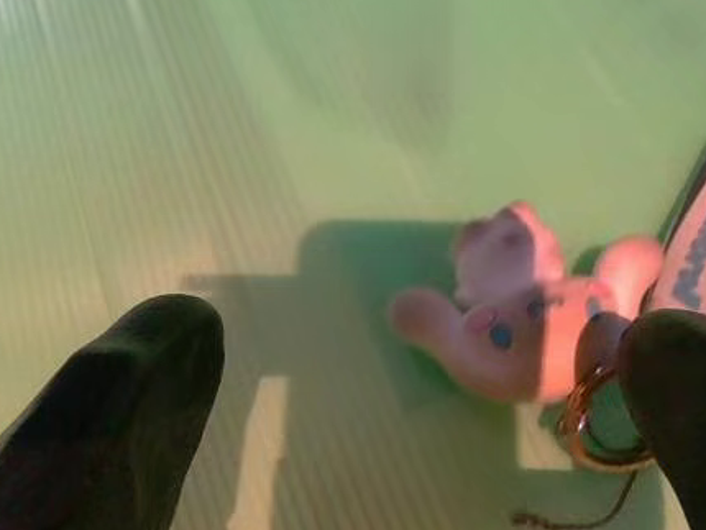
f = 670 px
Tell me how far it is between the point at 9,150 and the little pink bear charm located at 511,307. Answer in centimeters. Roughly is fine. 14 cm.
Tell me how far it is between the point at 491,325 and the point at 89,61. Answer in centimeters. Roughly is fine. 14 cm.
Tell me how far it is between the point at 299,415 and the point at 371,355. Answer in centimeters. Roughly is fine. 2 cm.
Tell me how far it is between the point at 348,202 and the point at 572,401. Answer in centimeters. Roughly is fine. 7 cm.
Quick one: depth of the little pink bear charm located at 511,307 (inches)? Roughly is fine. 5 in.
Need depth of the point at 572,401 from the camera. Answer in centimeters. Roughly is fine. 13 cm.
